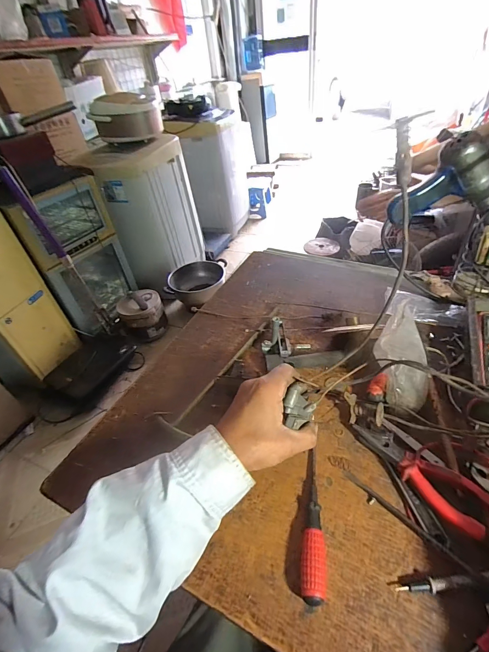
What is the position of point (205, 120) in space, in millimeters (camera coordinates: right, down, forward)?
(-236, -1246, 1973)

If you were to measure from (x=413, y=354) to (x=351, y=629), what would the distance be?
28.1 cm

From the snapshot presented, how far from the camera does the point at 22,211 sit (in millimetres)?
1130

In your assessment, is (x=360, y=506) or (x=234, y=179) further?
(x=234, y=179)

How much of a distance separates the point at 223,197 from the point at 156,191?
0.74 metres

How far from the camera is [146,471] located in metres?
0.30

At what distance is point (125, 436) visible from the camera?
1.384 ft

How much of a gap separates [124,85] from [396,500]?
2.63 m

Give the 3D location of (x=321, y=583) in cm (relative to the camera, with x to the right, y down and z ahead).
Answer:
(6.9, 23.1, 28.7)

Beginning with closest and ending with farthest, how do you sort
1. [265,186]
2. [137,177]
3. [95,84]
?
[137,177]
[95,84]
[265,186]

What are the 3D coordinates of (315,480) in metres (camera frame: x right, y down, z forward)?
(0.082, 0.177, 0.366)

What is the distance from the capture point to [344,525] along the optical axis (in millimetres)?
333

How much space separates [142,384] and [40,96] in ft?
5.64

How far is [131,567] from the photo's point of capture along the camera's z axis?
0.913 feet

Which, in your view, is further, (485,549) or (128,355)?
(128,355)

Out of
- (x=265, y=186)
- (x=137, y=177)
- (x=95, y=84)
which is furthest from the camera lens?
(x=265, y=186)

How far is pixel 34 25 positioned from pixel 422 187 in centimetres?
186.0

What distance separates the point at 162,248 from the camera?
1.69 meters

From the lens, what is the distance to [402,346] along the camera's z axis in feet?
1.28

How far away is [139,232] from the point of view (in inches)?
62.76

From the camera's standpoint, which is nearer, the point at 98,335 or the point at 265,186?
the point at 98,335

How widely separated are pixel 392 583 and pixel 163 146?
180.4 centimetres

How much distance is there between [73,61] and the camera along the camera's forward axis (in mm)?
1731
